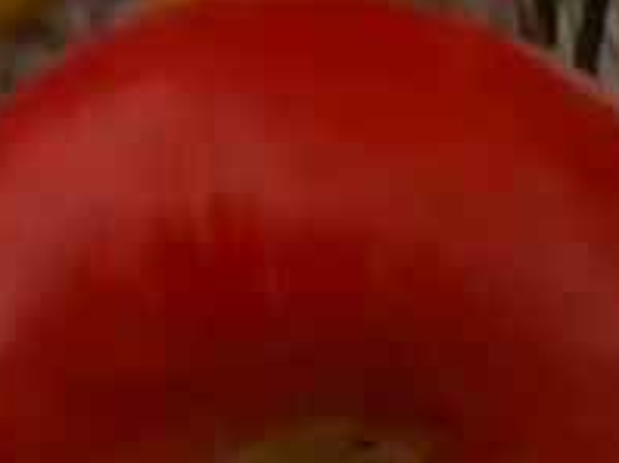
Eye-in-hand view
1. Give me the range from the camera to pixel [592, 163]. Measure in centimeters.
6.8cm.
2. Find the distance between the round red apple located at [340, 358] and the camera. Measure in centimeters.
6.4cm.
3. Depth to pixel [533, 389], please. Measure in centimeters.
6.5cm.
